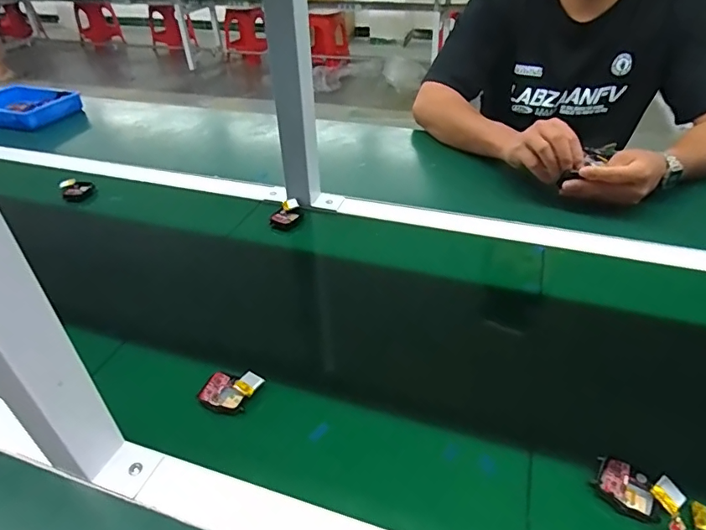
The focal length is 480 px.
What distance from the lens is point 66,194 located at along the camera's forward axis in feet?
2.38

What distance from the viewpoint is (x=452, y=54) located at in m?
0.91

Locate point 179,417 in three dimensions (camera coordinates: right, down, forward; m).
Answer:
(-0.157, 0.138, 0.434)

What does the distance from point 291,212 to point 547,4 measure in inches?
23.83

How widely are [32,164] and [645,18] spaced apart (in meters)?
1.07

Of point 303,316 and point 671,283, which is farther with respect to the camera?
point 303,316

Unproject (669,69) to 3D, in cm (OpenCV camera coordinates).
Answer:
(54.9, -33.9, 83.2)

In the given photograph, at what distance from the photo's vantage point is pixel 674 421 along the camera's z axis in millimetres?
730

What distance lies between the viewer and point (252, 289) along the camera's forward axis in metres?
0.70

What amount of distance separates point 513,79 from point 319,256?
1.733 feet

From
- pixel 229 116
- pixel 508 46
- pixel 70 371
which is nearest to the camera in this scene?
pixel 70 371

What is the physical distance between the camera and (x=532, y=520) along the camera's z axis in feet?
1.15

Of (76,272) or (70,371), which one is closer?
(70,371)

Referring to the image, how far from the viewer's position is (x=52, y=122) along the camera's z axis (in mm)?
980

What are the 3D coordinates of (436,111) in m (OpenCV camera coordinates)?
(0.149, -0.274, 0.854)

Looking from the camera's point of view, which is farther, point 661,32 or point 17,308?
point 661,32

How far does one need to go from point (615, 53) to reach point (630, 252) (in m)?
0.45

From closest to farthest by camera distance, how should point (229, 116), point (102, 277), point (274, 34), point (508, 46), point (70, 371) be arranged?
point (70, 371) → point (274, 34) → point (102, 277) → point (508, 46) → point (229, 116)

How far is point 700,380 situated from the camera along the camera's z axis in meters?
0.71

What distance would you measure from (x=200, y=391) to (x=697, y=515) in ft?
1.32

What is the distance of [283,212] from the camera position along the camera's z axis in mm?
683

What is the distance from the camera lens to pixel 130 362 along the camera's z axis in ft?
1.56

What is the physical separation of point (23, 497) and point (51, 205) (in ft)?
1.54
